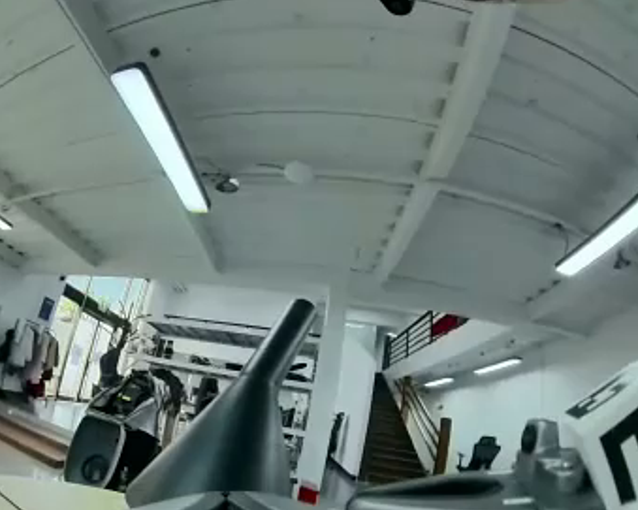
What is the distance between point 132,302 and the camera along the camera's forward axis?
3855mm

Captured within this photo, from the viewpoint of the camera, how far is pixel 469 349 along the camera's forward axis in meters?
3.999

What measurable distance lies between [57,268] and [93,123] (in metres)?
2.442

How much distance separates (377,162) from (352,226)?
656 millimetres

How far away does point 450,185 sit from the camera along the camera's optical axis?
1.781m

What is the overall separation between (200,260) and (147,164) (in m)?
1.321

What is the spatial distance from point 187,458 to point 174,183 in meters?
1.754

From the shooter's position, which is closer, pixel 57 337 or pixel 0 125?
pixel 0 125

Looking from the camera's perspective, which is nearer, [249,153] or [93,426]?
[93,426]

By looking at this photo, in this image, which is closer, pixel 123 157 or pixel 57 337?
pixel 123 157

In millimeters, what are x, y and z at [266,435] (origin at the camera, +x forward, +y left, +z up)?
(184, 32, -135)

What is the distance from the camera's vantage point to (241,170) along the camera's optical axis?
1.937 metres

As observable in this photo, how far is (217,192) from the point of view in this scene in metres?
2.128

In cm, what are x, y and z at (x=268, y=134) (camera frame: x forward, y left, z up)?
(172.9, 26.4, 72.3)

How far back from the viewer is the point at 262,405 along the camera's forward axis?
20.6 cm

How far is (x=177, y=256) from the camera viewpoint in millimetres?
2946

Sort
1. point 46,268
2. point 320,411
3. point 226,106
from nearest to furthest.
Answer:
point 226,106
point 320,411
point 46,268

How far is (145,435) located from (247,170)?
1762mm

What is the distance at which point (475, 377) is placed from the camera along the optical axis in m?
4.612

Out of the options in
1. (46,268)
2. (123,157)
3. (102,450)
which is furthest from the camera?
(46,268)

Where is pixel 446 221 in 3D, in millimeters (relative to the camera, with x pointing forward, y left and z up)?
(2284, -957, 278)

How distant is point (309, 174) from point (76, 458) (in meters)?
1.931

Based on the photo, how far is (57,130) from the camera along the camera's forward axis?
1.457m
